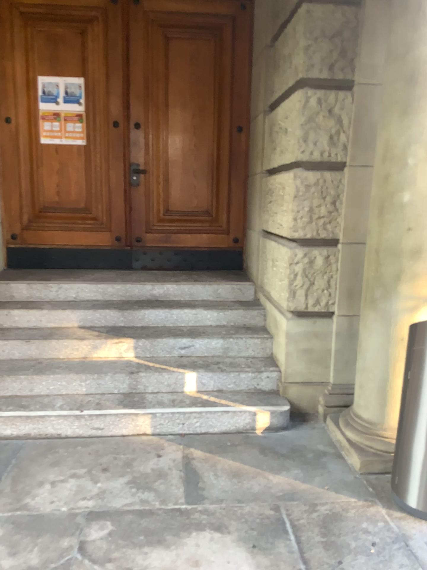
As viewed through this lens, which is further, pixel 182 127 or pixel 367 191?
pixel 182 127

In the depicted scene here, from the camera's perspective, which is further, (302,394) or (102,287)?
(102,287)

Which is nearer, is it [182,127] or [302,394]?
[302,394]

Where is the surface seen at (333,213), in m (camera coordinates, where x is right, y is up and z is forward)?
(0.83, 0.44, 3.17)

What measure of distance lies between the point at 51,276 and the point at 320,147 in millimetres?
2726

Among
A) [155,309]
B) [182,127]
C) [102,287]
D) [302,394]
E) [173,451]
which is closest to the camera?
[173,451]

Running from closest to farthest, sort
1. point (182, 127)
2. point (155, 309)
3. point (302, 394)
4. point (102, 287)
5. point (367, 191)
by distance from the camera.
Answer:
point (367, 191) → point (302, 394) → point (155, 309) → point (102, 287) → point (182, 127)

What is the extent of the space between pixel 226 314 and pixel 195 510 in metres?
1.87

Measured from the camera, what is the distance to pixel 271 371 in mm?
3506

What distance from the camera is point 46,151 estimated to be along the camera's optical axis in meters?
4.53

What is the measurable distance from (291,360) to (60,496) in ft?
5.76

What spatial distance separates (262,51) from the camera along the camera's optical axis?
416cm

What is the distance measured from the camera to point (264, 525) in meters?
2.21

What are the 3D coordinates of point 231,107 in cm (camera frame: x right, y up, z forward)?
(18, 170, 460)

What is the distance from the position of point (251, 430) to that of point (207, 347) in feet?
2.63

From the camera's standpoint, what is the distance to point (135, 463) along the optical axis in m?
2.70

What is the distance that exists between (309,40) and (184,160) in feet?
6.13

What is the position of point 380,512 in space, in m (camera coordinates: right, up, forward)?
(0.84, -1.17, 2.33)

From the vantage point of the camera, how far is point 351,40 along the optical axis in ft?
9.80

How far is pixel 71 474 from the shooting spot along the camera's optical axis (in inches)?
101

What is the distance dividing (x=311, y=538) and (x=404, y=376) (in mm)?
900

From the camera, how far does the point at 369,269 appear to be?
9.26 feet

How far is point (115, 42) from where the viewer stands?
173 inches
